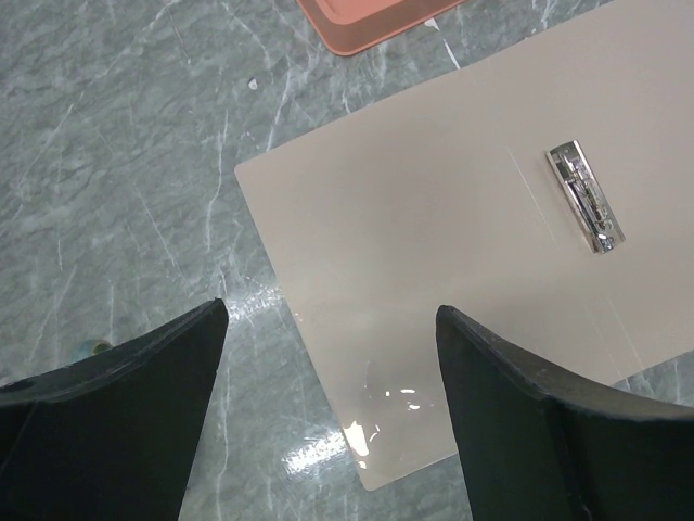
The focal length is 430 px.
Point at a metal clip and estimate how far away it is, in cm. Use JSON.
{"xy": [581, 189], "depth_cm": 37.1}
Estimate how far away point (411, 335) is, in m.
0.36
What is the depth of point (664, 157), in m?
0.37
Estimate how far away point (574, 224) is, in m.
0.37
